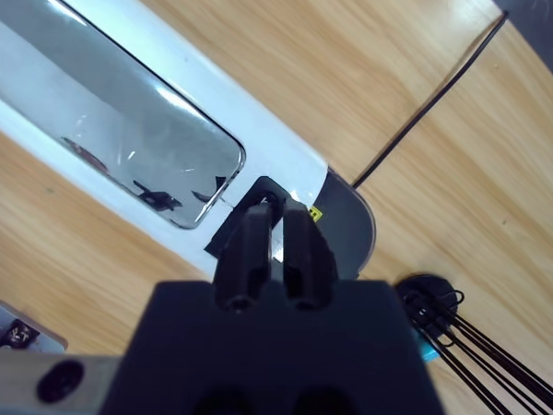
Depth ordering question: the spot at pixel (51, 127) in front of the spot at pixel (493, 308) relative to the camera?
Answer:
yep
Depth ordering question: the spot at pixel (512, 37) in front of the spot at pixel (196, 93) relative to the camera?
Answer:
nope
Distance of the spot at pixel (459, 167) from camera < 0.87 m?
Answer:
yep
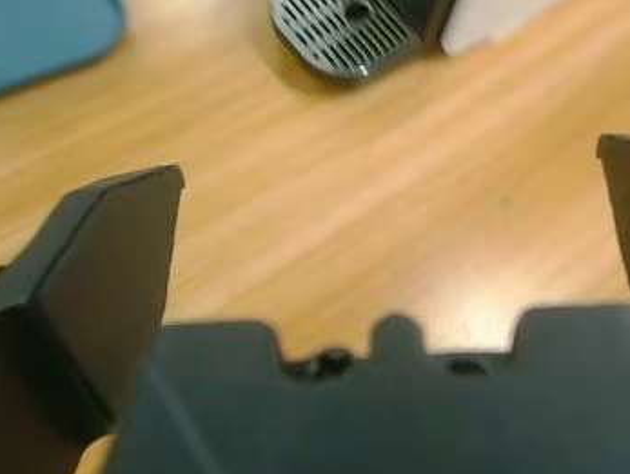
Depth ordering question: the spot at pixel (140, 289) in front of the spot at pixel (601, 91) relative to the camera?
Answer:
yep
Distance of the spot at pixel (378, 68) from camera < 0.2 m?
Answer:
nope
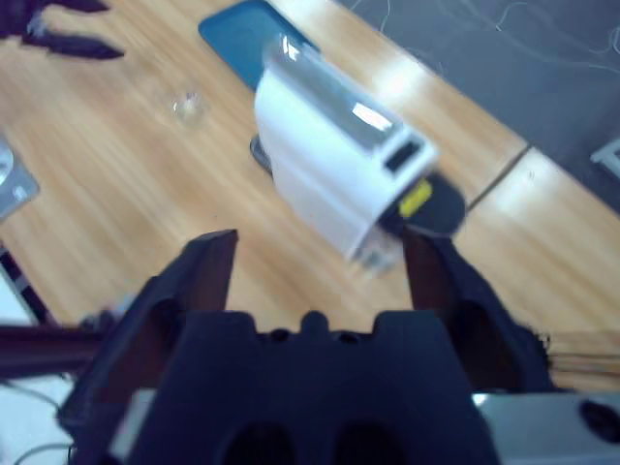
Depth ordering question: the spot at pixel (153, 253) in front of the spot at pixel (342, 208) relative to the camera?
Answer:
nope
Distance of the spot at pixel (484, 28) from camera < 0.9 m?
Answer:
nope
